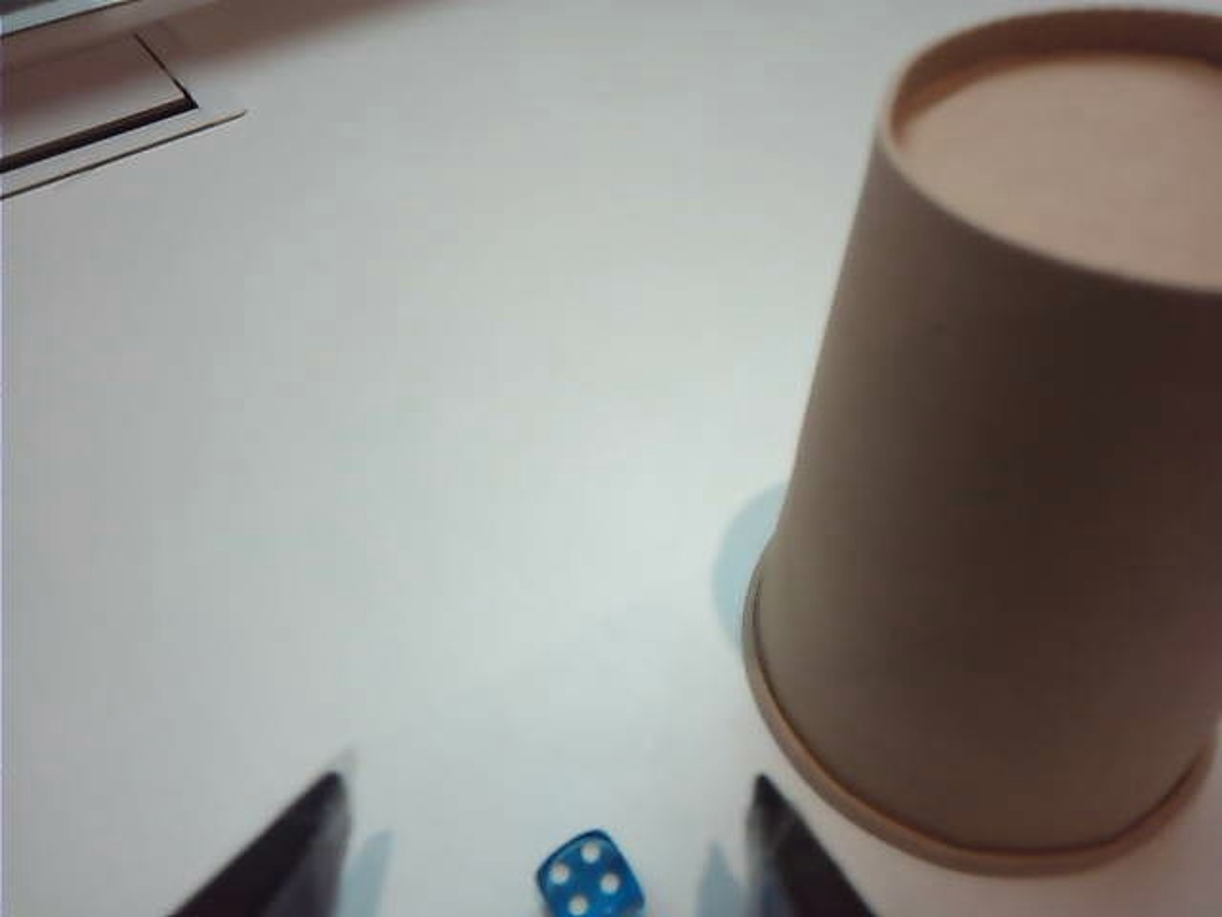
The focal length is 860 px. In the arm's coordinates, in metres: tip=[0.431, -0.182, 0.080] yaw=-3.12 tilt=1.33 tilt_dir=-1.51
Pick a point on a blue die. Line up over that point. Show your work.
Blue die: pixel (590, 883)
Where the gripper would land: (584, 900)
Error right in the picture ≈ 0.000 m
Error up in the picture ≈ 0.002 m
Picture right, in the arm's axes = (cos(yaw), sin(yaw)) = (cos(-3.12), sin(-3.12)) = (-1.000, -0.022)
Picture up, in the arm's axes = (-sin(yaw), cos(yaw)) = (0.022, -1.000)
Move = error right × picture right + error up × picture up = 0.000 × (-1.000, -0.022) + 0.002 × (0.022, -1.000) = (0.000, -0.002) m
Target = tip + move = (0.431, -0.182) + (0.000, -0.002) = (0.431, -0.184) m
Distance to move = √(0.000² + (-0.002)²) = 0.002 m
Lined up before moving (within 0.02 m)? 0.002 < 0.02, so yes
